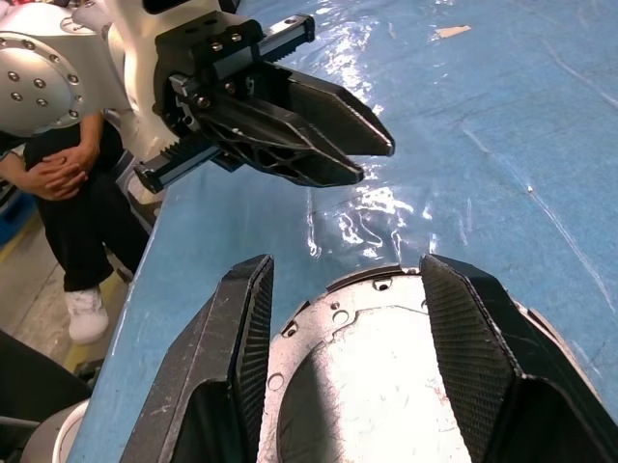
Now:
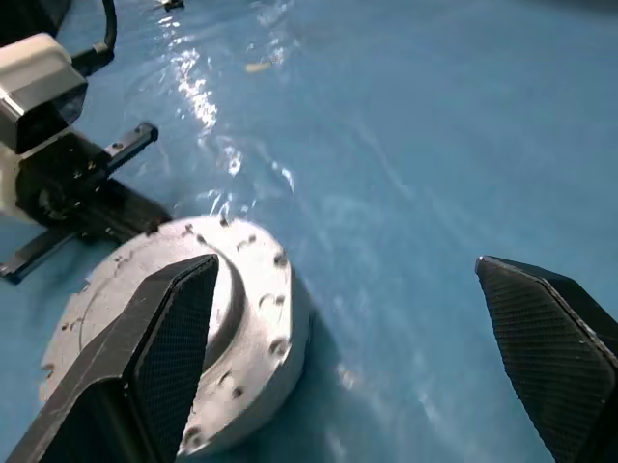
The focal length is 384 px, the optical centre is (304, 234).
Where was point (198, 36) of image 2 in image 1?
[375, 2]
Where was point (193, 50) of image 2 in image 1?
[370, 17]
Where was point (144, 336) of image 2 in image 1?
on the gripper
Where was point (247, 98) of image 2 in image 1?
[443, 69]
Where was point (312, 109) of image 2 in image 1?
[541, 82]
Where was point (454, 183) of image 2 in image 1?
out of view
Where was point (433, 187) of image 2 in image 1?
out of view
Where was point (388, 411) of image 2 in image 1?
out of view
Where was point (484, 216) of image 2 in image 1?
out of view
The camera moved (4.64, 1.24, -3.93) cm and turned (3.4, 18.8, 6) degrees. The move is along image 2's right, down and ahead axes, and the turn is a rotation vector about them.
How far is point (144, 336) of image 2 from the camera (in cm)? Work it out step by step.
Match in image 1: it moves with the camera, so can't triangulate
Depth by eye: about 6.4 cm
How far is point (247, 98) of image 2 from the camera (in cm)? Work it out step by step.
Match in image 1: (443, 69)
Lens distortion: small
Corrected for the turn = (443, 69) rotated by (-3.4, -18.8, -6) degrees = (295, 97)
Parallax in x = 295 - 247 = 48 px
Pixels from centre = 295 - 304 = -9 px
Depth = (focal length * move right - pixels from centre * move ahead) / parallax = (384 * 4.64 - (-9) * (-3.93)) / 48 = (1781.76 - 35.37) / 48 = 1746.39 / 48 = 36.4 cm
